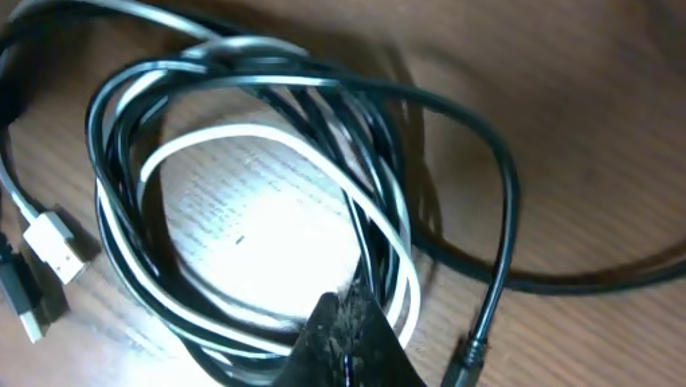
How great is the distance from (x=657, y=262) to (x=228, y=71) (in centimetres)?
14.0

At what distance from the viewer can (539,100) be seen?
129 mm

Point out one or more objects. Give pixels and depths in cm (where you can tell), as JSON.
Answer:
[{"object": "thicker black wire", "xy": [678, 273]}, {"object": "black plug", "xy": [461, 374], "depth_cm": 14.6}]

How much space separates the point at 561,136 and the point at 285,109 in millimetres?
83

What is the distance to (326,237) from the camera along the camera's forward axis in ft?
0.487

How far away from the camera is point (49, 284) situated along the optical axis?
17.1 cm

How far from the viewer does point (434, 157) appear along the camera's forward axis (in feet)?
0.452

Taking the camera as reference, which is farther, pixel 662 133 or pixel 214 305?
pixel 214 305

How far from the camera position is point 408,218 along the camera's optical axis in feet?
0.426

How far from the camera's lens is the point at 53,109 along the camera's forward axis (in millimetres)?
155

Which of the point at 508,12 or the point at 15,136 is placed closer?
the point at 508,12

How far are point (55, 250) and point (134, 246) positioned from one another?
0.041 meters

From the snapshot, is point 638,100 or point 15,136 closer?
point 638,100

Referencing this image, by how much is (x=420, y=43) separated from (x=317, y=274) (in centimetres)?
8.3

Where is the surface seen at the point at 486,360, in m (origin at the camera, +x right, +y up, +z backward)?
(0.048, -0.056, -0.149)

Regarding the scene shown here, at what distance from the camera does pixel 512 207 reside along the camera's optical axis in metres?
0.133

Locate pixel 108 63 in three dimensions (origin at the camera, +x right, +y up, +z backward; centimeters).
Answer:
(-8.2, 4.5, -14.8)

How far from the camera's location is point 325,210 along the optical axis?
0.147 m
